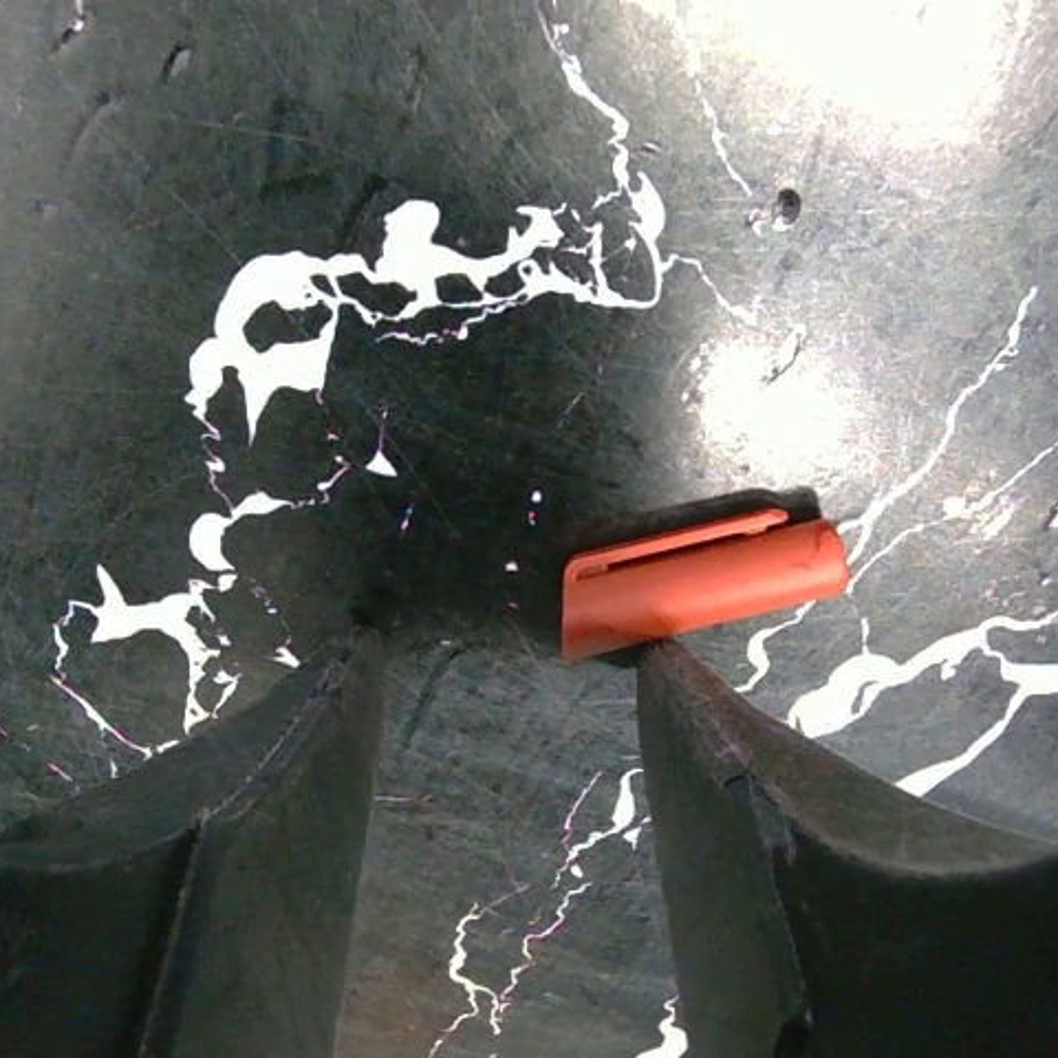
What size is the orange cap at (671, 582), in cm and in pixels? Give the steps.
True span ≈ 4.1 cm
Opposite edges: (563, 610), (841, 540)
Span in the image = √((841 − 563)² + (610 − 540)²) = 287 px
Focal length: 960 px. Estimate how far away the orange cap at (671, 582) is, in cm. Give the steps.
Depth = focal length × true span ÷ span in the image = 960 × 4.1 ÷ 287 = 13.7 cm
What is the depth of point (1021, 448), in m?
0.13
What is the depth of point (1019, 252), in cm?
11.8
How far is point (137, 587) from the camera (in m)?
0.14
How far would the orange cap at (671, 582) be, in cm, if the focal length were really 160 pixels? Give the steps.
Depth = focal length × true span ÷ span in the image = 160 × 4.1 ÷ 287 = 2.3 cm
